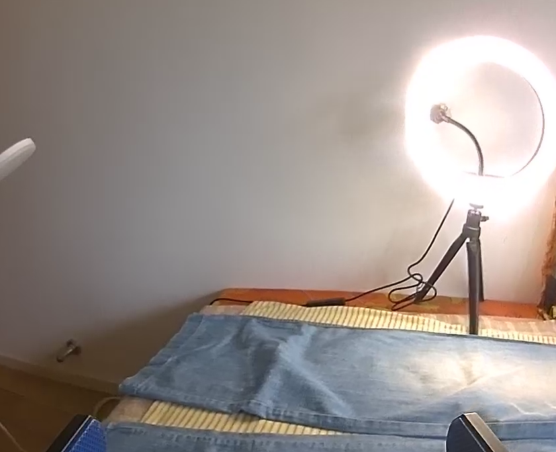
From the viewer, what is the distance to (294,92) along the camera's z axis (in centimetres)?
67.4

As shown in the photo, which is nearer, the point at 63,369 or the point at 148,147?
the point at 148,147

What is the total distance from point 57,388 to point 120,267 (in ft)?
1.645

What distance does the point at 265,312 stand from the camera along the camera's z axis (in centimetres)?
68.3

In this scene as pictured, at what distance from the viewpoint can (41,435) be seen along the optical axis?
827 mm

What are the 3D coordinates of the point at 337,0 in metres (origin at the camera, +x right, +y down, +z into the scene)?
(0.097, -0.382, 0.606)

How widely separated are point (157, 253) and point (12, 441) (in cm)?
66.4

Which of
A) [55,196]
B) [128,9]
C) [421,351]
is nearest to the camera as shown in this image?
[421,351]

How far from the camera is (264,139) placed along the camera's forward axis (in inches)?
28.04

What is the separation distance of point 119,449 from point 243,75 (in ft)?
1.975

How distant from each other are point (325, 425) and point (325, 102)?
0.503m

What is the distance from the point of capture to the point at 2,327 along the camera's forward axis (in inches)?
41.29

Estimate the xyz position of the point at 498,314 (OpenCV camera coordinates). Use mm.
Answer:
(394, 143, 643)

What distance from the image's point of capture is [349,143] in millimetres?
682

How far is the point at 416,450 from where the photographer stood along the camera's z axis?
36.1 cm

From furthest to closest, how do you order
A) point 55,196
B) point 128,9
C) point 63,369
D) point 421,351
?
point 63,369 > point 55,196 > point 128,9 > point 421,351

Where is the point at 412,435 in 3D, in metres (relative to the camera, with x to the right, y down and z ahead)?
(0.148, 0.221, 0.382)

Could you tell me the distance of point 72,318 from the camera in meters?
0.954

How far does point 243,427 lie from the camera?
0.410 metres

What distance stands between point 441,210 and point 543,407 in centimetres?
37.9

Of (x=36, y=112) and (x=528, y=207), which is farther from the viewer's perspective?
(x=36, y=112)

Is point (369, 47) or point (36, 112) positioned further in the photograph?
point (36, 112)

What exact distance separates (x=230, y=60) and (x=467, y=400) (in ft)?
2.116
